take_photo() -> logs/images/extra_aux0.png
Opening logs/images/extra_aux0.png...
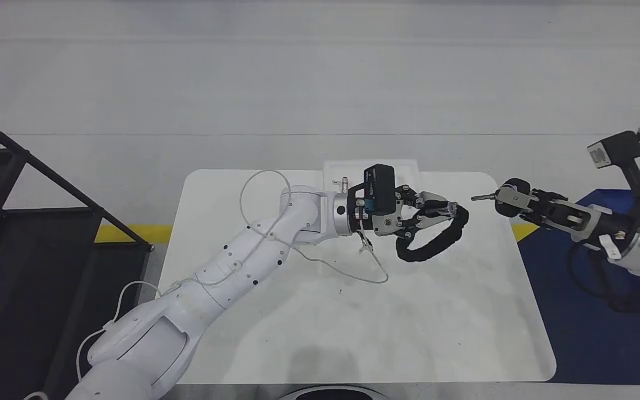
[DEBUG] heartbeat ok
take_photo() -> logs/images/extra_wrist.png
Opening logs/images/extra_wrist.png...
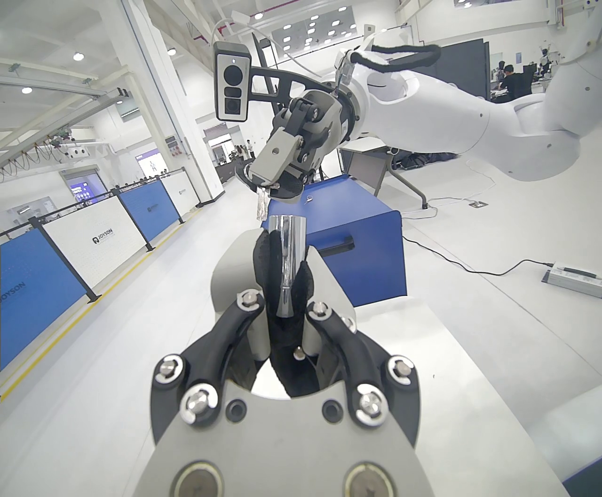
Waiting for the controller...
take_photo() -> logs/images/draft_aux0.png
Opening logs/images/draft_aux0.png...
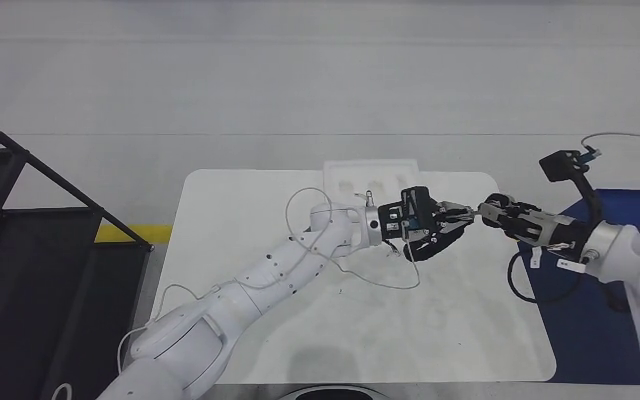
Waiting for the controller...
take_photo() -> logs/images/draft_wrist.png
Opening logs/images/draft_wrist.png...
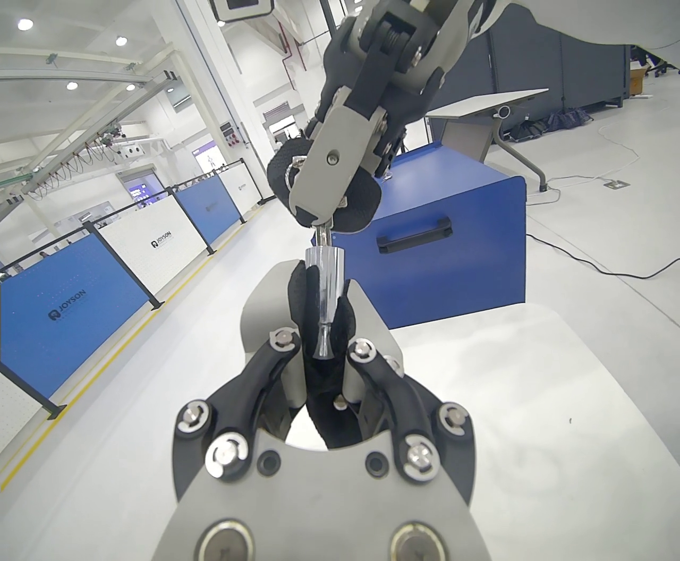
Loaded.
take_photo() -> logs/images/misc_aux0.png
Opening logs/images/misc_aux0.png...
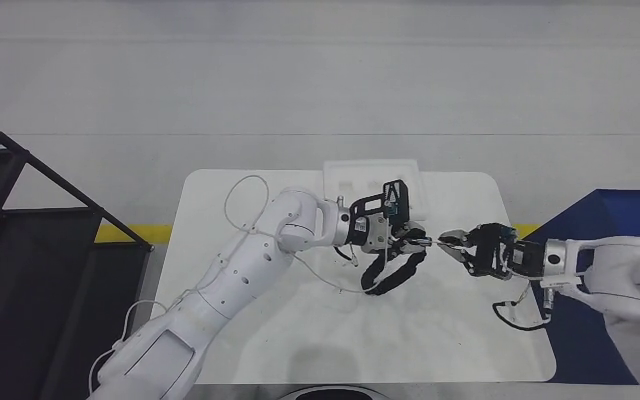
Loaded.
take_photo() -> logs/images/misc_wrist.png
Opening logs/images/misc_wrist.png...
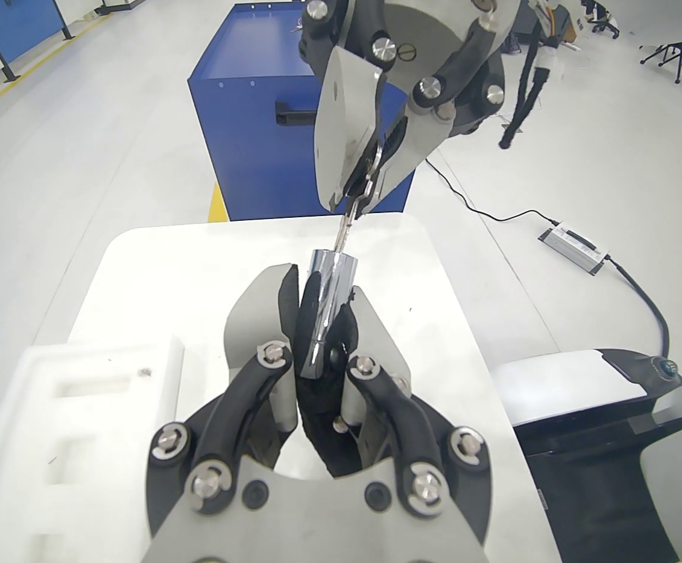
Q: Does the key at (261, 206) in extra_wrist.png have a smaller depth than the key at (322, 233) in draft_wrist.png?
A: no
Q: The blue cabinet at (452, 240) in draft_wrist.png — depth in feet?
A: ~1.6 feet
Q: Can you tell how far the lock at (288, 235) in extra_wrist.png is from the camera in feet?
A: ~0.4 feet
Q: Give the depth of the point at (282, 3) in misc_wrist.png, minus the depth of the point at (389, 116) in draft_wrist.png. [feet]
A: 2.3 feet
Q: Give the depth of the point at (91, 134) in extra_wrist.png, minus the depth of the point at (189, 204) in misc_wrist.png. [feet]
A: 12.5 feet
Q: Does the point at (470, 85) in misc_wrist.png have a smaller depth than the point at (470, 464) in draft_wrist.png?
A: no
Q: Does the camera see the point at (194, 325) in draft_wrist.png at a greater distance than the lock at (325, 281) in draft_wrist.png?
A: yes
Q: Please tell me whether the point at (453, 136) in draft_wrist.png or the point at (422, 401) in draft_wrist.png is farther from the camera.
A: the point at (453, 136) in draft_wrist.png
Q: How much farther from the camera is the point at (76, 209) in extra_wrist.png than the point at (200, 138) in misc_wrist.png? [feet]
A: 3.4 feet
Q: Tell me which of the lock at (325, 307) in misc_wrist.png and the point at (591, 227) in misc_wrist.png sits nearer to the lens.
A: the lock at (325, 307) in misc_wrist.png
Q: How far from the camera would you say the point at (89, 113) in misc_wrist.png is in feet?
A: ~6.6 feet
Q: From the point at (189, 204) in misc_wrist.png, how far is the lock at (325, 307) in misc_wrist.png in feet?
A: ~5.3 feet
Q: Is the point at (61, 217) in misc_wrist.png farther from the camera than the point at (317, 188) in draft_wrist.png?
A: yes
